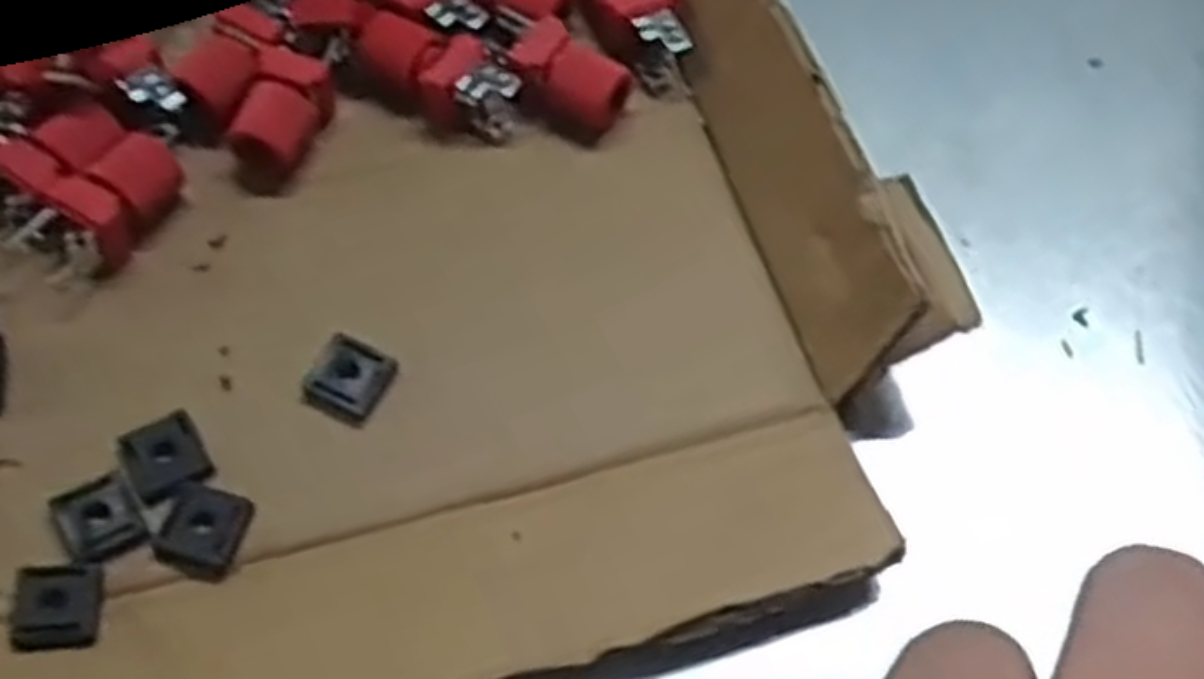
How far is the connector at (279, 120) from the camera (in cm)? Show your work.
Endpoints: (308, 55), (251, 191)
Actual size ≈ 3.0 cm
Size in pixels = √((308 - 251)² + (191 - 55)²) = 147 px
Focal length ≈ 1280 px
Depth = focal length · actual size / size in pixels = 1280 · 3.0 / 147 = 26.1 cm
